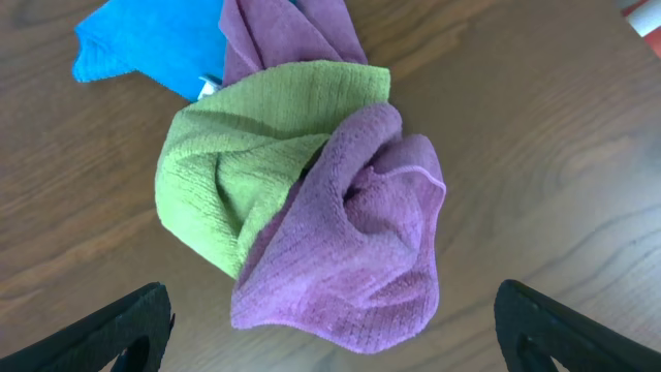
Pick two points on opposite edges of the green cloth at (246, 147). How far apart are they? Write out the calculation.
Actual size ≈ 18.5 cm
Opposite edges: (173, 234), (321, 61)
Size in pixels = √((321 − 173)² + (234 − 61)²) = 228 px
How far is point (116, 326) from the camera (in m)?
0.075
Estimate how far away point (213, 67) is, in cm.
31.3
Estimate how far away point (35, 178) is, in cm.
30.8
